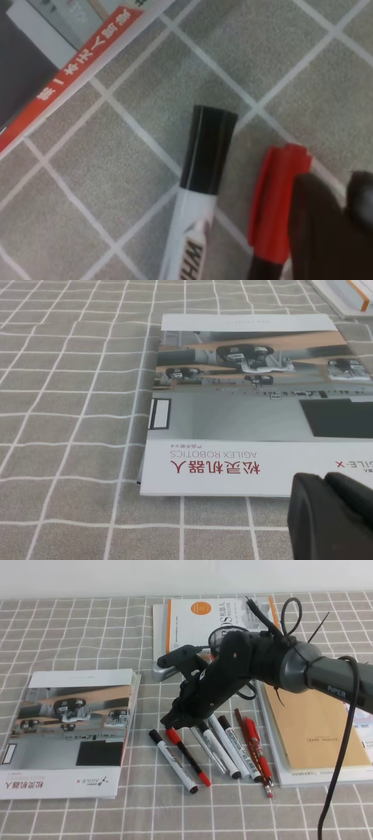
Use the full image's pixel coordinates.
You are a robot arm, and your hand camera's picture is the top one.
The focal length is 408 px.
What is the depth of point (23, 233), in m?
0.174
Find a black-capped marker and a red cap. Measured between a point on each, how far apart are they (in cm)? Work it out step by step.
Black-capped marker: at (201, 160), depth ≈ 14.5 cm
Red cap: at (278, 192), depth ≈ 14.1 cm
Difference in the image plane ≈ 2.8 cm
Depth difference = 14.5 - 14.1 = 0.4 cm
Distance = √(difference in the image plane² + depth difference²) = √(2.8² + 0.4²) = 2.8 cm
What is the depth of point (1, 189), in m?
0.177
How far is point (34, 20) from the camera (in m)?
0.156
